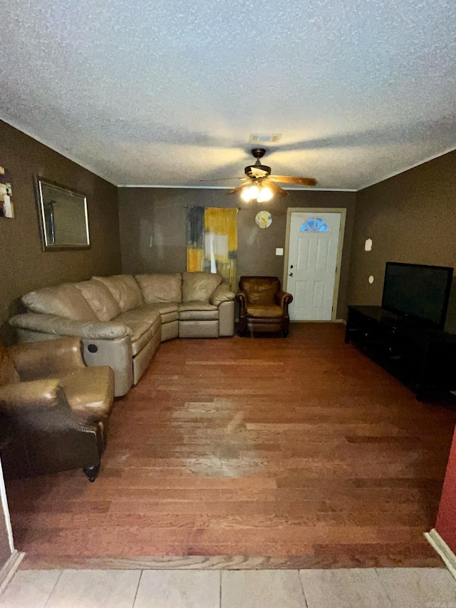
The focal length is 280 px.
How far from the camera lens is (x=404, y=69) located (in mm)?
1586

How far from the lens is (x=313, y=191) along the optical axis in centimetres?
489

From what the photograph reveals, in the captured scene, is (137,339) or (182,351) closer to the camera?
(137,339)

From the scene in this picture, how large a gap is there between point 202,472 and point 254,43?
2.41 meters

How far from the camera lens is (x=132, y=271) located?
520 cm

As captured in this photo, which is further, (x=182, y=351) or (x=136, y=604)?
(x=182, y=351)

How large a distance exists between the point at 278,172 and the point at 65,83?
270 cm

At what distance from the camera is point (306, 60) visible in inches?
59.6

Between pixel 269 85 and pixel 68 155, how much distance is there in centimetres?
255

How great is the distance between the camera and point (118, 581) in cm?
121

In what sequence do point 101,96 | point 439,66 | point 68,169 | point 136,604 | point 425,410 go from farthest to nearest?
point 68,169, point 425,410, point 101,96, point 439,66, point 136,604

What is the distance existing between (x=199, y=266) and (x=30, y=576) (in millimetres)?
4295

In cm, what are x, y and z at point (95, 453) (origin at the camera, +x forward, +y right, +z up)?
(166, -78, -88)

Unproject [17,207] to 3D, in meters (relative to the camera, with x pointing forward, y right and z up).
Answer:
(2.48, -1.86, 0.85)

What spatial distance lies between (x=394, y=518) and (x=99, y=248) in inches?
172

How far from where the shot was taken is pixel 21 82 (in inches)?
69.1

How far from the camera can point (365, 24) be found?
50.1 inches

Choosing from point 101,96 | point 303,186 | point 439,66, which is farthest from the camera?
point 303,186

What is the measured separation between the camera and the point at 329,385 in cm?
291

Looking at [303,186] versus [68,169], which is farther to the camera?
[303,186]

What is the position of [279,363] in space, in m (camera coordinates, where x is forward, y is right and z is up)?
(3.43, 0.63, -0.73)

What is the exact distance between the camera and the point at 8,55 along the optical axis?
1.51 meters

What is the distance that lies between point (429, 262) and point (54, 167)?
4239mm
